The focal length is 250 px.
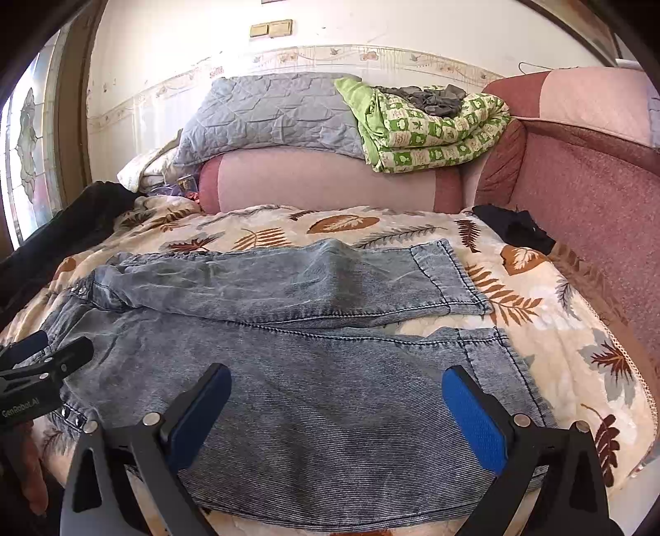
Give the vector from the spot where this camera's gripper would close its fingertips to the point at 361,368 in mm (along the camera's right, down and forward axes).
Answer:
(23, 32, 78)

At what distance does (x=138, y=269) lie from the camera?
262 mm

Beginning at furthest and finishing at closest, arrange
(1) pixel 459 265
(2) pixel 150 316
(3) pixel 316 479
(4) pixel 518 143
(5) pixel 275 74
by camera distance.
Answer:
1. (5) pixel 275 74
2. (4) pixel 518 143
3. (1) pixel 459 265
4. (2) pixel 150 316
5. (3) pixel 316 479

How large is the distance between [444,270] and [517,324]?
0.126m

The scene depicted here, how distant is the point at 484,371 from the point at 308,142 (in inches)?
24.83

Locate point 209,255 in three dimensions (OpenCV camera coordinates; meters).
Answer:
(-0.198, -0.053, 0.373)

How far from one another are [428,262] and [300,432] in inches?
11.03

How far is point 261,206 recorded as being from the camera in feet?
2.012

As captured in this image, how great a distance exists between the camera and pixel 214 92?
1.955ft

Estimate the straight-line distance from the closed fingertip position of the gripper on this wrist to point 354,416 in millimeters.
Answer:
72

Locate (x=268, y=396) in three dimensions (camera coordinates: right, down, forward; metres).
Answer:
(-0.050, 0.085, 0.182)

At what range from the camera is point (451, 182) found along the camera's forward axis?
0.608 meters

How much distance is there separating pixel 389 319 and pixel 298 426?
5.76 inches

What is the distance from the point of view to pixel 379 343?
22.9 cm

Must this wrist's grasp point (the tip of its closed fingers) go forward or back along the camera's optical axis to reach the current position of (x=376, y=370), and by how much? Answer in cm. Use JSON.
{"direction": "forward", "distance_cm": 7.5}

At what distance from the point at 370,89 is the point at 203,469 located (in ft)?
2.616

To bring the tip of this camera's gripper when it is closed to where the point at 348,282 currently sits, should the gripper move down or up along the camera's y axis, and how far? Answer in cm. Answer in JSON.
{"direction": "up", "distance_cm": 4.3}

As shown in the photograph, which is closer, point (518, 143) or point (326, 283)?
point (326, 283)

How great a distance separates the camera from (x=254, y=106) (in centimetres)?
55.0

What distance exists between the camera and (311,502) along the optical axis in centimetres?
11.5

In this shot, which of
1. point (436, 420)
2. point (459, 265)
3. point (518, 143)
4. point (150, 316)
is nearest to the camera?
point (436, 420)

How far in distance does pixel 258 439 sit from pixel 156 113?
1.688 m

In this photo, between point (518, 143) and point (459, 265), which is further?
point (518, 143)

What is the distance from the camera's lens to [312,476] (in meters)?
0.131

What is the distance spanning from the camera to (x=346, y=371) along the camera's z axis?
206 mm

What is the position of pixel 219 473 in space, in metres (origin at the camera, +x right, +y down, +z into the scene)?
(-0.076, 0.125, 0.124)

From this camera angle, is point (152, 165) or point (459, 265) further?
point (152, 165)
